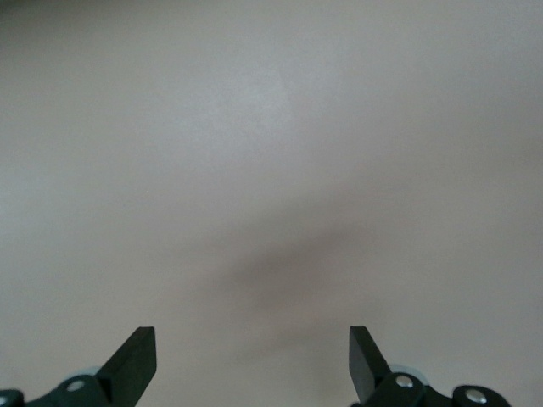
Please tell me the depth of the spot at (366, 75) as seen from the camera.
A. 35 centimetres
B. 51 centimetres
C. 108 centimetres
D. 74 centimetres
B
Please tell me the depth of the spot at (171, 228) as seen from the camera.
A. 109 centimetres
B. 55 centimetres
B
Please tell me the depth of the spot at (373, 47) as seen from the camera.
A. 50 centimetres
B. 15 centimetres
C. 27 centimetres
A
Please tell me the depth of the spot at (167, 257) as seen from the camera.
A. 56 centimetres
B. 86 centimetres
A
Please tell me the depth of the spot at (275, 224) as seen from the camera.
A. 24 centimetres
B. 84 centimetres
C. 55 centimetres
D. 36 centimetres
C
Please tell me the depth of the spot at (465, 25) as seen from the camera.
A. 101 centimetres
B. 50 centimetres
B
